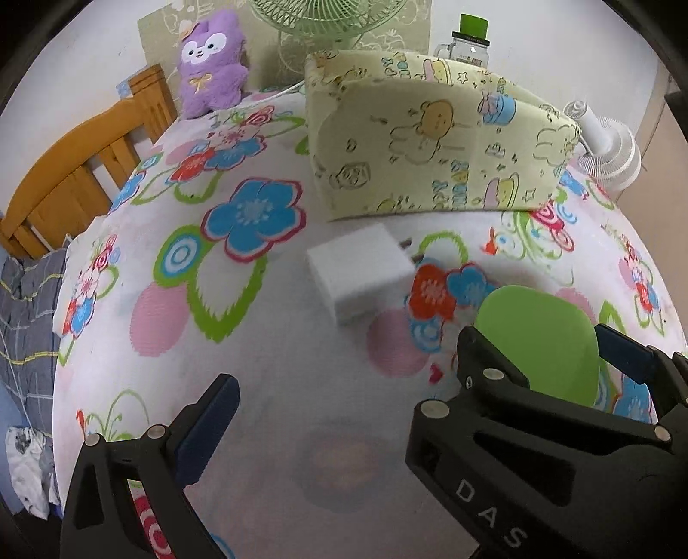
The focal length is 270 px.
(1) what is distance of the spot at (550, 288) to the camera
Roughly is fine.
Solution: Approx. 6in
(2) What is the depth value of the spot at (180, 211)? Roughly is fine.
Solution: Approx. 8in
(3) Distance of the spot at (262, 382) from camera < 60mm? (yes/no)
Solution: No
